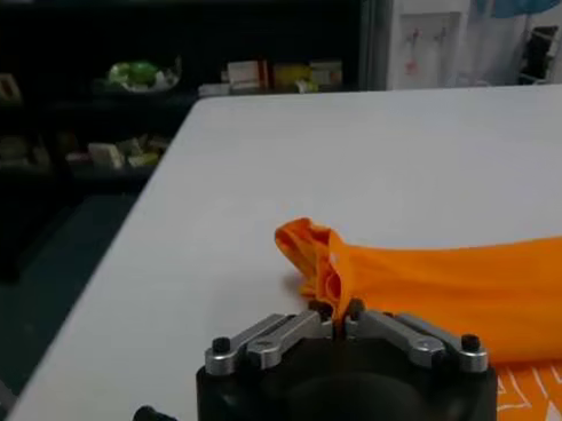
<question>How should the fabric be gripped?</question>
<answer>Pinch a raised fold firmly between the fingertips and move it slowly so it doesn't slip.</answer>
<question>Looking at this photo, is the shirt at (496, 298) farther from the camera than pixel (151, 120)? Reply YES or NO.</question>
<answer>NO</answer>
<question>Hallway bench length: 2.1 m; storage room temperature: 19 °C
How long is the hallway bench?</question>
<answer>The hallway bench is 2.1 m long.</answer>
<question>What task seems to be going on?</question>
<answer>Folding or moving a garment</answer>
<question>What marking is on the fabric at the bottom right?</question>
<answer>It has white lines printed on orange.</answer>
